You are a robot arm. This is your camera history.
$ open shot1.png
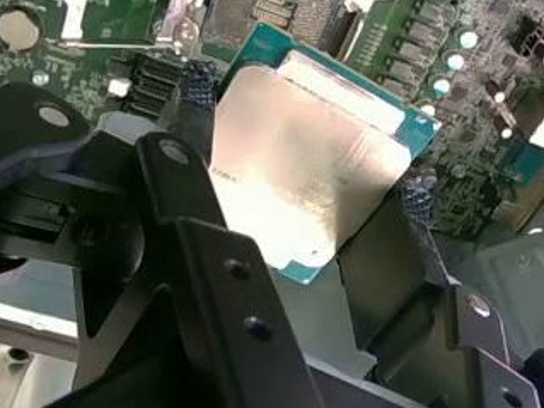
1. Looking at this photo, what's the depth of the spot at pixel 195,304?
7.8 centimetres
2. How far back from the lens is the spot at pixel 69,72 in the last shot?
34.0 centimetres
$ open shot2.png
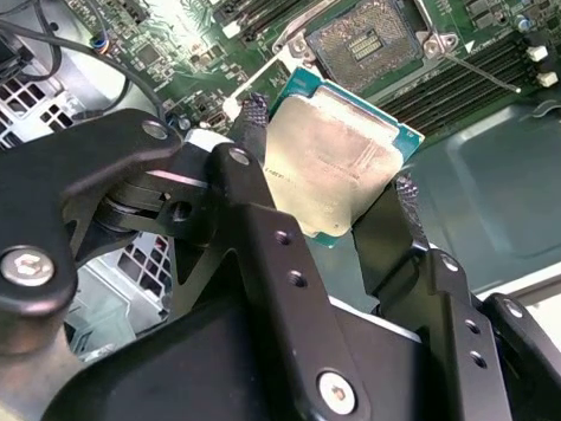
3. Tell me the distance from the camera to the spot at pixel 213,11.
28.3 centimetres
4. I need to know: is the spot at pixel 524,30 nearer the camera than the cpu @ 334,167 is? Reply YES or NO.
NO
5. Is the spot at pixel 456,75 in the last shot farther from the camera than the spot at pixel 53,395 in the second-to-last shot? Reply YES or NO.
NO
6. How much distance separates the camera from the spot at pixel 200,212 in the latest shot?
11.1 centimetres
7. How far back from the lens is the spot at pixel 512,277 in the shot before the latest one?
32.8 centimetres
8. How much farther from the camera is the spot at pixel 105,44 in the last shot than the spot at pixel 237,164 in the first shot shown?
14.1 centimetres
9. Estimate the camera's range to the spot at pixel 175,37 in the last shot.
29.9 centimetres
